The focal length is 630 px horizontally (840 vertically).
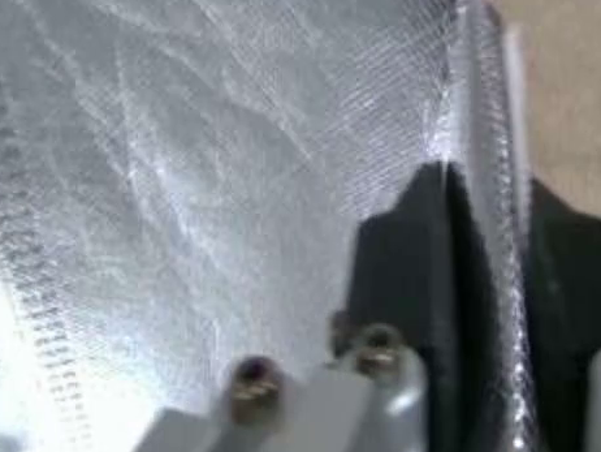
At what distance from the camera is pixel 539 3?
2.139ft

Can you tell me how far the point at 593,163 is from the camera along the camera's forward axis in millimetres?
499

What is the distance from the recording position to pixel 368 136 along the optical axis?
0.169 meters

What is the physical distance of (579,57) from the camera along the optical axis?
593 millimetres
